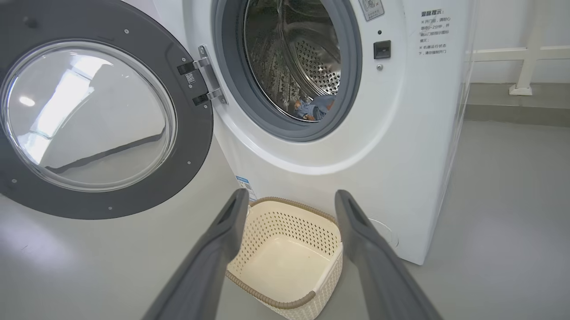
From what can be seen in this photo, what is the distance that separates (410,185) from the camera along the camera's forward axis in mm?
351

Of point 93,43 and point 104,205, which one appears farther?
point 104,205

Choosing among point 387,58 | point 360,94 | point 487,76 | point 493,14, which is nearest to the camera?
point 387,58

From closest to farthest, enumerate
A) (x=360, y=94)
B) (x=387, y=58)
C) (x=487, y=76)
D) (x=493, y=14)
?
(x=387, y=58) → (x=360, y=94) → (x=493, y=14) → (x=487, y=76)

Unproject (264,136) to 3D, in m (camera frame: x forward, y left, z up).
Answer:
(0.537, 0.050, 0.056)

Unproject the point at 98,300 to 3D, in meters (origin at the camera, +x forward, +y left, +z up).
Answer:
(0.587, 0.528, -0.400)

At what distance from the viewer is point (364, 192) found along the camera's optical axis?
418 mm

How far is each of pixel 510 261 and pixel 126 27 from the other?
877mm

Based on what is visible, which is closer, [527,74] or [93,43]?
[93,43]

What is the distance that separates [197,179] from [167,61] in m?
0.658

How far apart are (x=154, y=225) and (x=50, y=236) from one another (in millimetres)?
595

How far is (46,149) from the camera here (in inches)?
14.53

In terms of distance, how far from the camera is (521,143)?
2.224ft

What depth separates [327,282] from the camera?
1.219 feet

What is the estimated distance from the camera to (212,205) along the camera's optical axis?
32.45 inches

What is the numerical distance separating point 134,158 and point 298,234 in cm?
42.9

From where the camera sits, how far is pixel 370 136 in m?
0.358

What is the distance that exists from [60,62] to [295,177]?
1.615ft

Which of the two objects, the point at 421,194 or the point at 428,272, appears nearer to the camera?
the point at 421,194

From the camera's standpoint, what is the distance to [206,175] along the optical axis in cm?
102.0

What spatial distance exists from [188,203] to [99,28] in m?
0.657

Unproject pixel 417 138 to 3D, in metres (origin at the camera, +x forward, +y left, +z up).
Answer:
(0.303, -0.185, 0.028)

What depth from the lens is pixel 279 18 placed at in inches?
23.40
